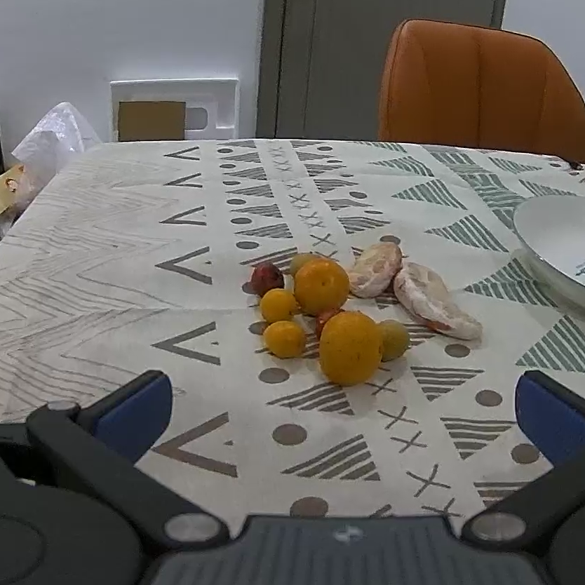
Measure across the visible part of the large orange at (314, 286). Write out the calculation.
Physical size ~ 3.8 cm
Edges: (294, 293), (348, 277)
Size in the image = sqrt((348 - 294)**2 + (293 - 277)**2) = 56 px
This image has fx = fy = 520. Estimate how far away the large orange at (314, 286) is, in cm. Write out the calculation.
Depth = focal length * physical size / size in the image = 520 * 3.8 / 56 = 35.3 cm
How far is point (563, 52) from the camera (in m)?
1.466
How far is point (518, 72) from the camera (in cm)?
96.5
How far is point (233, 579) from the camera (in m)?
0.049
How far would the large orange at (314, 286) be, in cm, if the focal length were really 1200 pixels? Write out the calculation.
Depth = focal length * physical size / size in the image = 1200 * 3.8 / 56 = 81.4 cm
